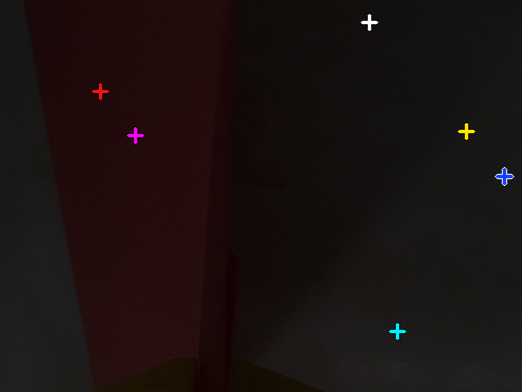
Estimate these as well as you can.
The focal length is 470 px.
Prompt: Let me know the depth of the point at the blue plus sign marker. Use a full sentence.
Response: The point at the blue plus sign marker has a depth from the camera of 10.6 centimeters.

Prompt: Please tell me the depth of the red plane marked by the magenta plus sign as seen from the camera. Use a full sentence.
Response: The distance between the lens and the red plane marked by the magenta plus sign is 12.9 centimeters.

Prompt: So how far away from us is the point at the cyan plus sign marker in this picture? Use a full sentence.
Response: From where the picture was taken, the point at the cyan plus sign marker is about 11.9 centimeters away.

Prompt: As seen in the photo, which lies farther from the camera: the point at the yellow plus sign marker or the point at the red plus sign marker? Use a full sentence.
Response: Of the point at the yellow plus sign marker and the point at the red plus sign marker, the one sitting further away is the point at the red plus sign marker.

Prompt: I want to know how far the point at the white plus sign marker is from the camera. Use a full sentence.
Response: The range from the camera to the point at the white plus sign marker is 10.8 centimeters.

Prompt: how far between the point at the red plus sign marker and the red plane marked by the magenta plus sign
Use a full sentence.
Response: A straight line from the point at the red plus sign marker to the red plane marked by the magenta plus sign would be 1.7 centimeters long.

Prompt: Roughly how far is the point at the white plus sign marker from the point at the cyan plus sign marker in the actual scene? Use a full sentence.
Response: Measured point to point, the point at the white plus sign marker and the point at the cyan plus sign marker are 7.3 centimeters apart.

